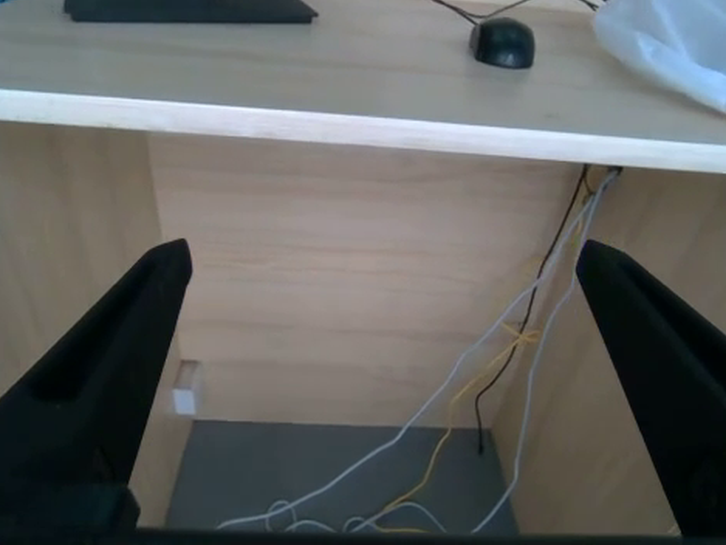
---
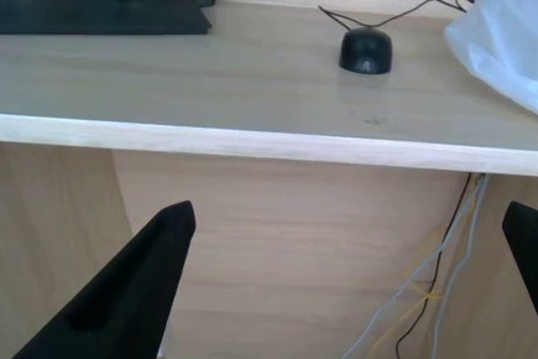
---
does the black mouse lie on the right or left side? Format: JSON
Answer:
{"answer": "right"}
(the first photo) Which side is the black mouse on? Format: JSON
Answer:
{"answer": "right"}
